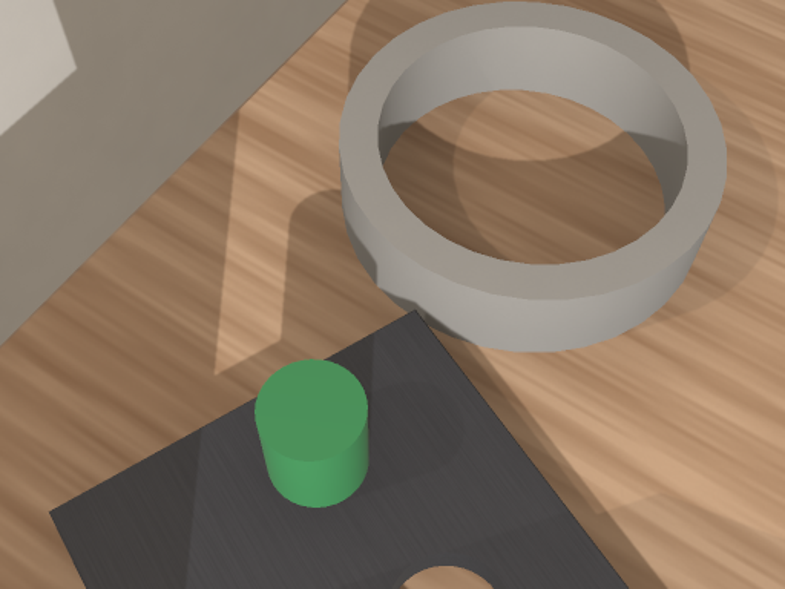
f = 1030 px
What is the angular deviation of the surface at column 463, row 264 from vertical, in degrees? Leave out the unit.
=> 90
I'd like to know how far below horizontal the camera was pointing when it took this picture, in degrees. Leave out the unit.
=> 58
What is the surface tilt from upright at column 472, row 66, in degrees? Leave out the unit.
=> 0
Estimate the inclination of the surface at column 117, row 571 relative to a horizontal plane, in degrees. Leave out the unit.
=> 0
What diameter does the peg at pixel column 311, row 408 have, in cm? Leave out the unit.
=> 2
